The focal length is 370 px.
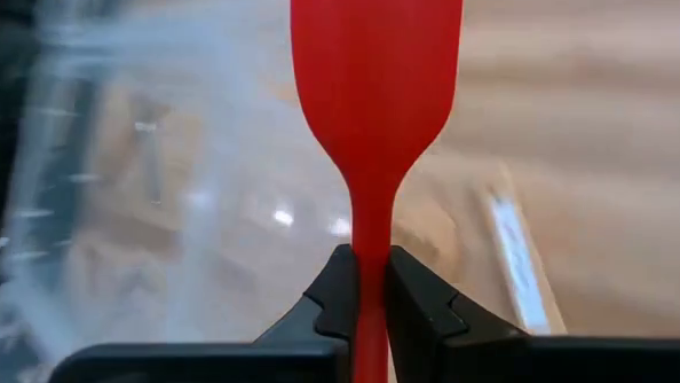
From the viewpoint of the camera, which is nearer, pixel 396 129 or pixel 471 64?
pixel 396 129

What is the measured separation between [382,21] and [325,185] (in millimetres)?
230

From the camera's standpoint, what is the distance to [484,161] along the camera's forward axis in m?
0.230

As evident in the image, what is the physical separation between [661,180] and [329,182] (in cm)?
20.4

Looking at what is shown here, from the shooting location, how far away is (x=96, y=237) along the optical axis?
549 mm

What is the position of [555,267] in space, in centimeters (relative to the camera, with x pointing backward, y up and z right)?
(-20.1, -4.1, 11.7)

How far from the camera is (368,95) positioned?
3.08 inches

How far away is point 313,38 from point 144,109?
51.0 centimetres

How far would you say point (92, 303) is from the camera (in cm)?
52.9

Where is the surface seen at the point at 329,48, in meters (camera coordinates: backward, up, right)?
(-0.076, 0.029, -0.002)

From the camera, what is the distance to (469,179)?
9.21 inches

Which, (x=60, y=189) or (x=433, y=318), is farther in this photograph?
(x=60, y=189)

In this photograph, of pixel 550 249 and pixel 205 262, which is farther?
pixel 205 262

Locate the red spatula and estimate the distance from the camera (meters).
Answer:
(373,93), 0.078 meters

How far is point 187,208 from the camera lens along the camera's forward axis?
1.366ft

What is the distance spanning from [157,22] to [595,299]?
58.5 centimetres

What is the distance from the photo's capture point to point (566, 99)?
20.9cm

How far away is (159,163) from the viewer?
1.524 ft
